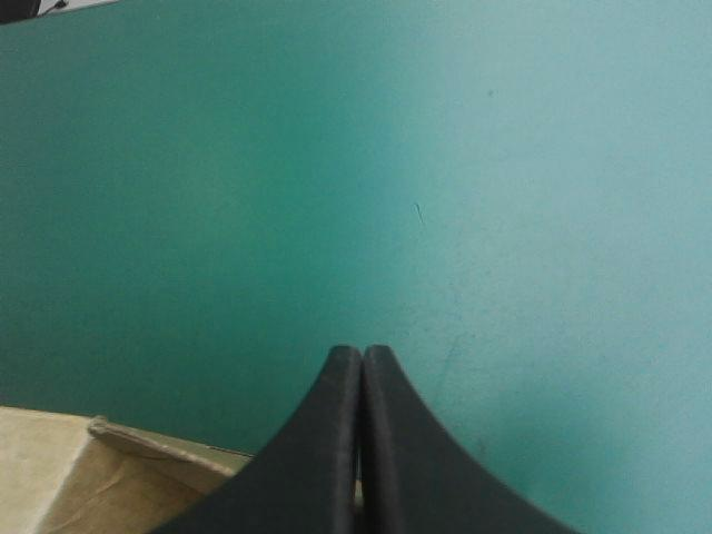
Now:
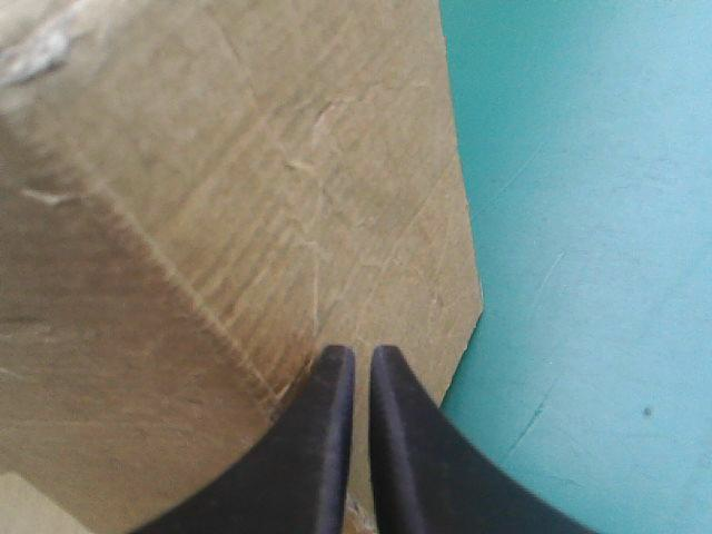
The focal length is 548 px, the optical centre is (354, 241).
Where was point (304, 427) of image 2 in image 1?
on the gripper
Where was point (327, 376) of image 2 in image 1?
on the gripper
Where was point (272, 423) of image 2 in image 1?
on the gripper
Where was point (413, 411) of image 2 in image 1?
on the gripper
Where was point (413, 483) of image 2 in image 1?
on the gripper
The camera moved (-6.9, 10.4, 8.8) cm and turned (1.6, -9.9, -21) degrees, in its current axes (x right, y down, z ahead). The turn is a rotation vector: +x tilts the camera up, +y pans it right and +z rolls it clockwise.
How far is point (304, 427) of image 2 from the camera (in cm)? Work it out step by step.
Same point in image 1: it moves with the camera, so can't triangulate
Depth by eye ≈ 8.5 cm
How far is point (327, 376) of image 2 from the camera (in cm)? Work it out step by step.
Same point in image 1: it moves with the camera, so can't triangulate
Depth by eye ≈ 10.1 cm
